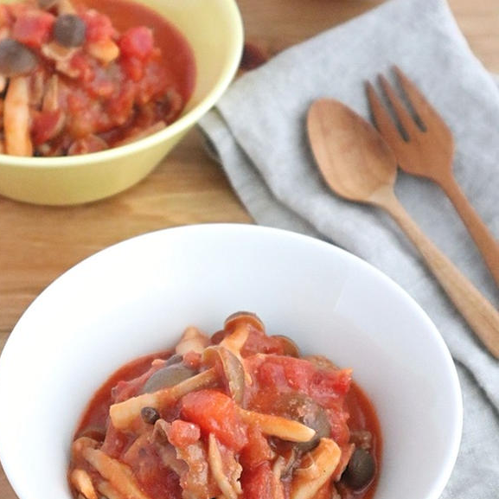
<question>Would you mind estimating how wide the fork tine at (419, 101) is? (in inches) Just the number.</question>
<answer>0.3</answer>
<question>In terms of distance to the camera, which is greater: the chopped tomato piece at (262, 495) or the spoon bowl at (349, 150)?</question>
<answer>spoon bowl</answer>
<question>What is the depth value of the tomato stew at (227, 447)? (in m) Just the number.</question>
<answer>0.406</answer>
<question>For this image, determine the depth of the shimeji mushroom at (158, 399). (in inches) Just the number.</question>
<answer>16.3</answer>
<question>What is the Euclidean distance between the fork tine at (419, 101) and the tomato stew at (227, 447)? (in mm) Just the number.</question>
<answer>241</answer>
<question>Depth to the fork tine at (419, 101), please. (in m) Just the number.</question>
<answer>0.586</answer>
